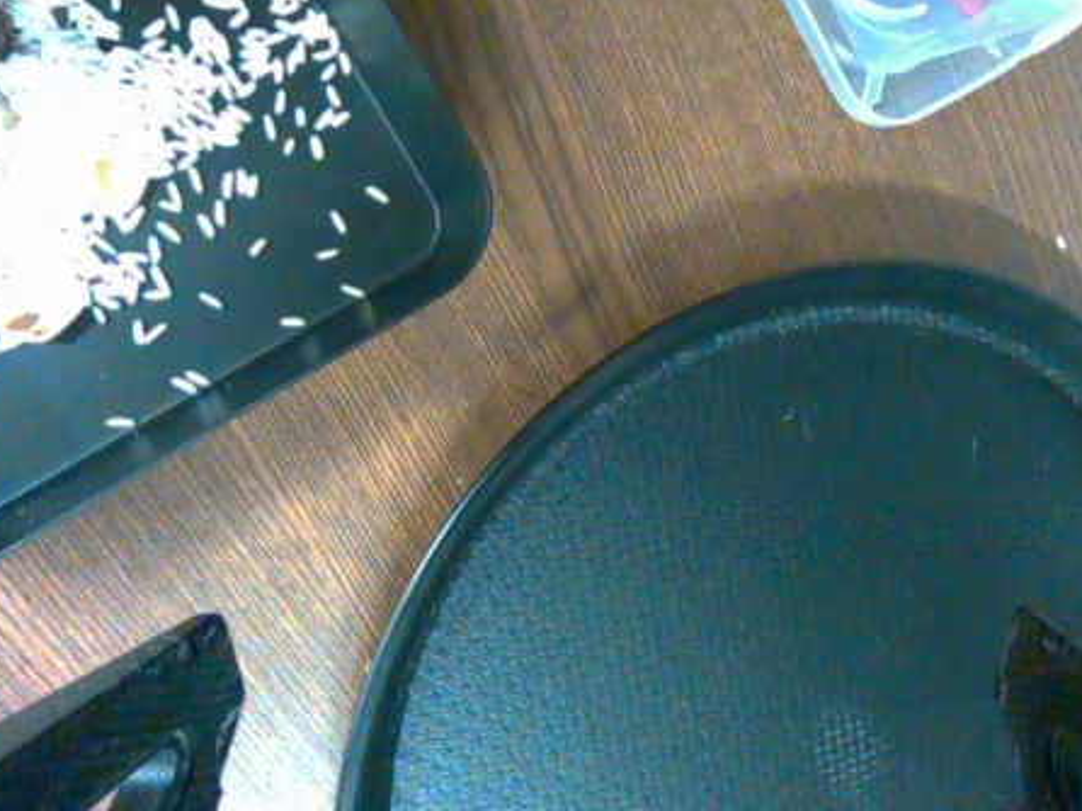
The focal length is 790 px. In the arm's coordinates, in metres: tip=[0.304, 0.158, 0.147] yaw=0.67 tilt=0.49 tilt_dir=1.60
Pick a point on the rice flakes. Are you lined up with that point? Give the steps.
Rice flakes: at (66, 105)
Where the gripper would land: (470, 449)
Offset right in the image ≈ -0.103 m
Offset up in the image ≈ 0.093 m
Image right, in the arm's axes = (cos(yaw), sin(yaw)) = (cos(0.67), sin(0.67)) = (0.784, 0.621)
Image up, in the arm's axes = (-sin(yaw), cos(yaw)) = (-0.621, 0.784)
Move = offset right * image right + offset up * image up = -0.103 * (0.784, 0.621) + 0.093 * (-0.621, 0.784) = (-0.139, 0.009) m
Goal = tip + move = (0.304, 0.158) + (-0.139, 0.009) = (0.165, 0.167) m
Distance to move = sqrt((-0.139)^2 + 0.009^2) = 0.139 m
Lined up (within 0.02 m)? 0.139 >= 0.02, so no
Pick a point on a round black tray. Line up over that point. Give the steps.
Round black tray: at (821, 542)
Where the gripper would land: (470, 449)
Offset right in the image ≈ 0.124 m
Offset up in the image ≈ -0.038 m
Image right, in the arm's axes = (cos(yaw), sin(yaw)) = (cos(0.67), sin(0.67)) = (0.784, 0.621)
Image up, in the arm's axes = (-sin(yaw), cos(yaw)) = (-0.621, 0.784)
Move = offset right * image right + offset up * image up = 0.124 * (0.784, 0.621) + (-0.038) * (-0.621, 0.784) = (0.121, 0.047) m
Goal = tip + move = (0.304, 0.158) + (0.121, 0.047) = (0.425, 0.205) m
Distance to move = sqrt(0.121^2 + 0.047^2) = 0.130 m
Already lined up (within 0.02 m)? 0.130 >= 0.02, so no
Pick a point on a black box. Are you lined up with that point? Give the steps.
Black box: at (372, 227)
Where the gripper would land: (470, 449)
Offset right in the image ≈ -0.029 m
Offset up in the image ≈ 0.066 m
Image right, in the arm's axes = (cos(yaw), sin(yaw)) = (cos(0.67), sin(0.67)) = (0.784, 0.621)
Image up, in the arm's axes = (-sin(yaw), cos(yaw)) = (-0.621, 0.784)
Move = offset right * image right + offset up * image up = -0.029 * (0.784, 0.621) + 0.066 * (-0.621, 0.784) = (-0.064, 0.034) m
Goal = tip + move = (0.304, 0.158) + (-0.064, 0.034) = (0.240, 0.192) m
Distance to move = sqrt((-0.064)^2 + 0.034^2) = 0.072 m
Lined up (within 0.02 m)? 0.072 >= 0.02, so no
